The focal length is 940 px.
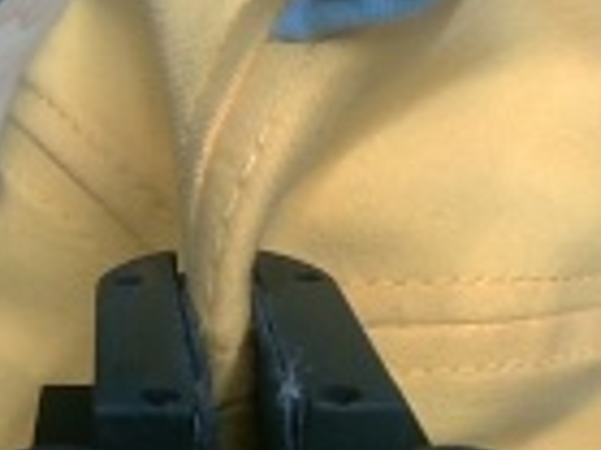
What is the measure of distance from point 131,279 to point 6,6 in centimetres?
50.4

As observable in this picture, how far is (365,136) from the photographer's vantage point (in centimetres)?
13.5

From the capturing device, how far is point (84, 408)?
0.292ft

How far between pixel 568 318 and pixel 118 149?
70 millimetres

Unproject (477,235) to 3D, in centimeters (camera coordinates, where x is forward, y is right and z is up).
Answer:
(14.0, 2.4, -0.2)

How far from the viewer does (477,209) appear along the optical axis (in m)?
0.142

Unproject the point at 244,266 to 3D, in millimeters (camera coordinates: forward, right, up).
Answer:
(103, -6, -5)

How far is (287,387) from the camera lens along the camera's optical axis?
0.269 feet

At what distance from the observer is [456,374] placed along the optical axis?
0.449 feet

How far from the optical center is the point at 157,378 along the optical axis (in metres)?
0.083

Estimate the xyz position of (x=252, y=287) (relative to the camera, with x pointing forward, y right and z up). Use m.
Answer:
(0.104, -0.006, -0.007)

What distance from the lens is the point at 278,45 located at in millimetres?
112

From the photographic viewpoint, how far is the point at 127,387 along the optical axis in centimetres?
8.1

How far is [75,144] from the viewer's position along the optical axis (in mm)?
141

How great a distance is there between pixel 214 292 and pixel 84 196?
5.1 cm
